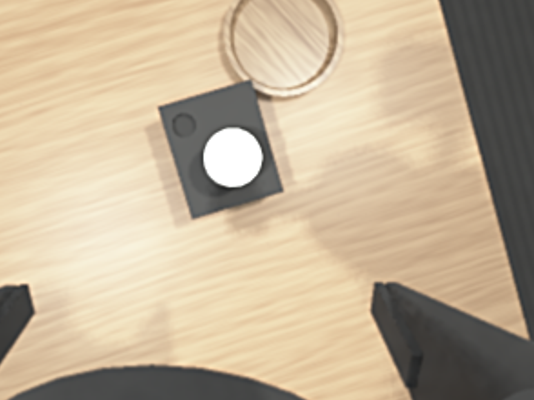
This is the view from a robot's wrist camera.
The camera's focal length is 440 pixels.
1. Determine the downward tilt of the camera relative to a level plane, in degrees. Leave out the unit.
82
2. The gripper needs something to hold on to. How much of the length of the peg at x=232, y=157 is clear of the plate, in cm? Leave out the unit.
4
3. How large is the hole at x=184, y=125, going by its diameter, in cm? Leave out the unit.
2
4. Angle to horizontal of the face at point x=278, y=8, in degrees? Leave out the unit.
0
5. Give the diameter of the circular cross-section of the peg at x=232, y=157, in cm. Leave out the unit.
4
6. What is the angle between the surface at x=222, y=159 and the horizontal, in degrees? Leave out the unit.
0
